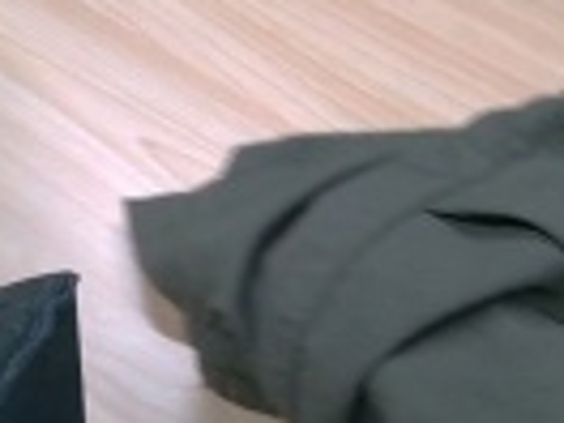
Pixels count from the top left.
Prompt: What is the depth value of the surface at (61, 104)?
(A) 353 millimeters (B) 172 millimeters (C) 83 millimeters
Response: (A)

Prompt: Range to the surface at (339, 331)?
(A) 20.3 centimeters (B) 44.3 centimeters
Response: (A)

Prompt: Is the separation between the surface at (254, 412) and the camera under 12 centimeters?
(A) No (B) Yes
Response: (A)

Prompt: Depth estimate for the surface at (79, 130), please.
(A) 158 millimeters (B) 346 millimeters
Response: (B)

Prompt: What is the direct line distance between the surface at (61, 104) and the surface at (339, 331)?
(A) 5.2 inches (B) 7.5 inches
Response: (B)

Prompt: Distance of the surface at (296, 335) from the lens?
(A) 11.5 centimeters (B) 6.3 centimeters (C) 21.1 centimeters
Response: (C)

